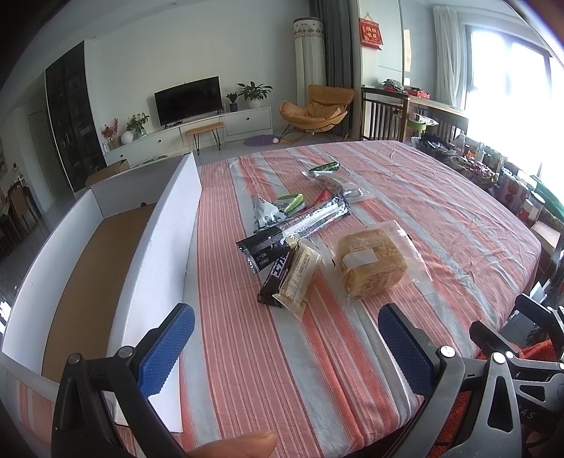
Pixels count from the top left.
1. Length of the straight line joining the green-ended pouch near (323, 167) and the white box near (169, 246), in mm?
387mm
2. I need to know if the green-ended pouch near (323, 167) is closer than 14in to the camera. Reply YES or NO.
NO
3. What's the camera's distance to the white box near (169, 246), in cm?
24.7cm
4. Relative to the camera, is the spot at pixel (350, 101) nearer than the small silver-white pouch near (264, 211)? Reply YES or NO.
NO
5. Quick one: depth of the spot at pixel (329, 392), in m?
0.169m
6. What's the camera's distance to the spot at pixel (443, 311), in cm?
21.6cm
